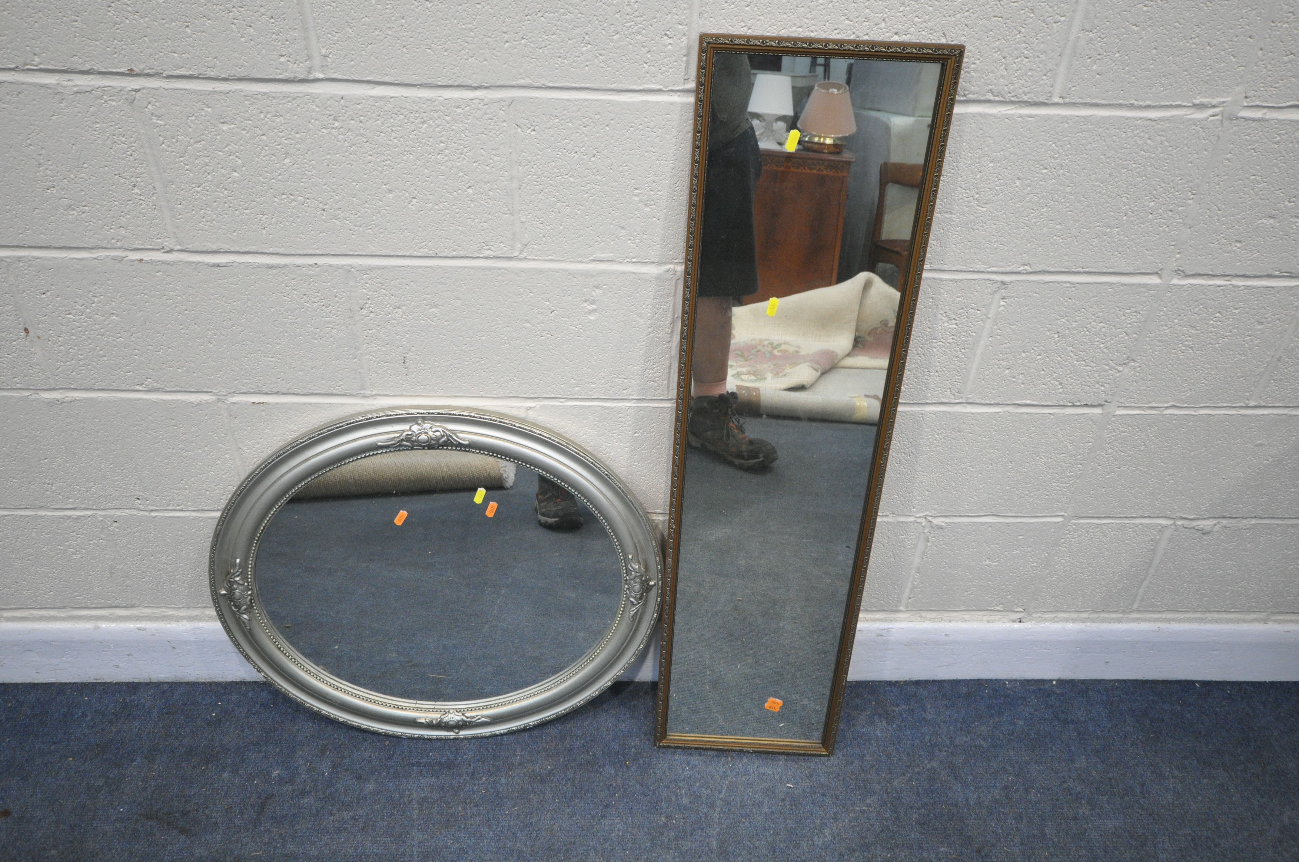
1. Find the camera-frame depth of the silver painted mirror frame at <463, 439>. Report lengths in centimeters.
about 144.3 cm
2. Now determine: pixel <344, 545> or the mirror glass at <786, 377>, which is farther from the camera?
pixel <344, 545>
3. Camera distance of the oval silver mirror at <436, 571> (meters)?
about 1.564 m
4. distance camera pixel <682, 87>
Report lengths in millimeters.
about 1226 mm
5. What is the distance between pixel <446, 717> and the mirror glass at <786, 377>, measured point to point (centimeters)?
about 89.7 cm
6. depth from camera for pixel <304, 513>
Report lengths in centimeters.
about 151.4 cm
